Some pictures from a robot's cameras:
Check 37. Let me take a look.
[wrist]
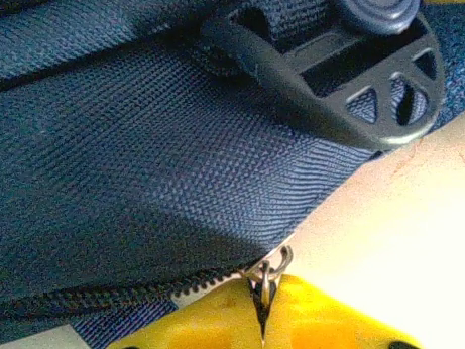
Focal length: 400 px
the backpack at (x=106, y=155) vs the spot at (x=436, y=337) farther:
the spot at (x=436, y=337)
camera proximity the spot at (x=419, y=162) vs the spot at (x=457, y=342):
the spot at (x=457, y=342)
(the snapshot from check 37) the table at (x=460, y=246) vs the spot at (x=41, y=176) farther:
the table at (x=460, y=246)
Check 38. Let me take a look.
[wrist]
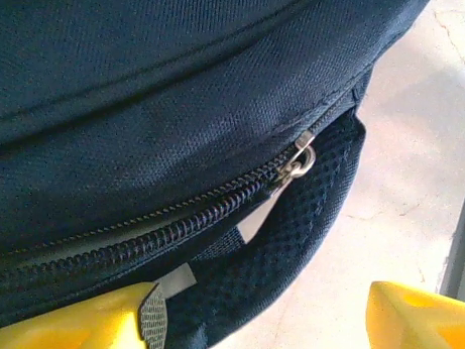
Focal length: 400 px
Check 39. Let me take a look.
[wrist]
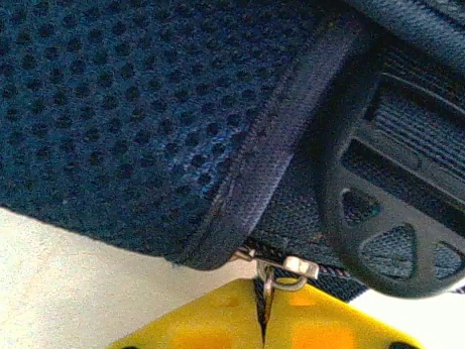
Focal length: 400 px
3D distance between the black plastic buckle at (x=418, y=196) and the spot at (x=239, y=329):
1.7 in
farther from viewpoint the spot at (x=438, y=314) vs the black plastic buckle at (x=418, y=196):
the spot at (x=438, y=314)
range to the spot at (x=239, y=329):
2.8 in
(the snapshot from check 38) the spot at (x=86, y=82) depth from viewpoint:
3.1 in
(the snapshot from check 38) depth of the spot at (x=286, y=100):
3.6 in
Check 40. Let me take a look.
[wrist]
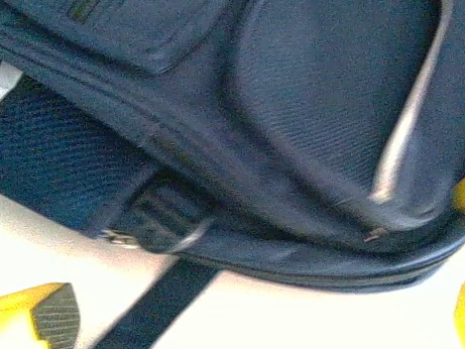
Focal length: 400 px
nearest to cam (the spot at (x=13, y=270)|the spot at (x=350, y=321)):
the spot at (x=13, y=270)
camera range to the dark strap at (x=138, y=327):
8.8 in
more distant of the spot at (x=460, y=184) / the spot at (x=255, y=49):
the spot at (x=460, y=184)
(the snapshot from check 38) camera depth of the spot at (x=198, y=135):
3.3 in
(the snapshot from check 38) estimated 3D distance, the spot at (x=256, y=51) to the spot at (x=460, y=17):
13.8 in
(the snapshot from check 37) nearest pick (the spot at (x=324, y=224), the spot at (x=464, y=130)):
the spot at (x=324, y=224)
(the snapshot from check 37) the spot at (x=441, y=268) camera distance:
5.8 in
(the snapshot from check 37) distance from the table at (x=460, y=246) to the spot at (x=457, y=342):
1.4 in
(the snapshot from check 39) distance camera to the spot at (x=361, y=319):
2.8 in
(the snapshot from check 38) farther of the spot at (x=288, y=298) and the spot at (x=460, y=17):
the spot at (x=460, y=17)
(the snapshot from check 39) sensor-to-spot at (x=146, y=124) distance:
2.8 in
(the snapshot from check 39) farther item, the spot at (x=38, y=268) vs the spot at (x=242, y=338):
the spot at (x=38, y=268)
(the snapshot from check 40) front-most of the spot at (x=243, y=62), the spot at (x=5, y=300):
the spot at (x=5, y=300)
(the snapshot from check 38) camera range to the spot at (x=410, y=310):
2.9 in
